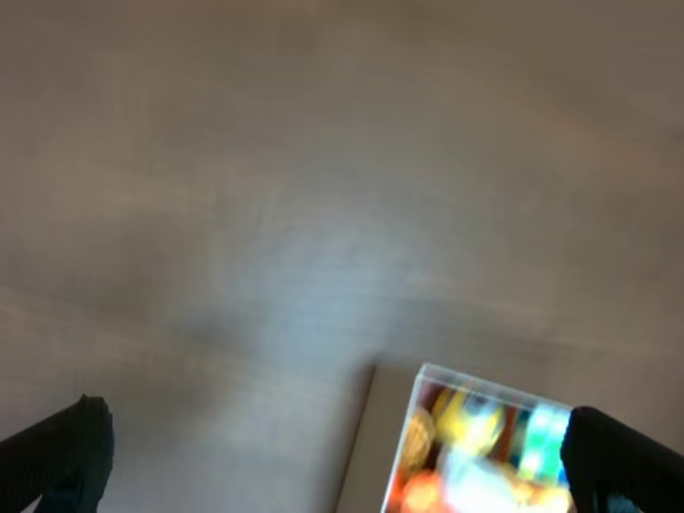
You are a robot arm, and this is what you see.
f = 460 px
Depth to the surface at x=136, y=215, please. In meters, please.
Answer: The camera is 0.384 meters from the surface at x=136, y=215.
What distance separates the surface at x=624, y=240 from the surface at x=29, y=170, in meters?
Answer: Best guess: 0.588 meters.
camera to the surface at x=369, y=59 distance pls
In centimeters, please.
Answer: About 45.9 centimeters.
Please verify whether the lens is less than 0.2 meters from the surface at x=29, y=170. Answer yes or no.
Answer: No.
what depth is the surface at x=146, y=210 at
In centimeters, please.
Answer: Looks like 38.6 centimeters.
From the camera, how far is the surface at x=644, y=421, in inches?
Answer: About 19.4 inches from the camera.
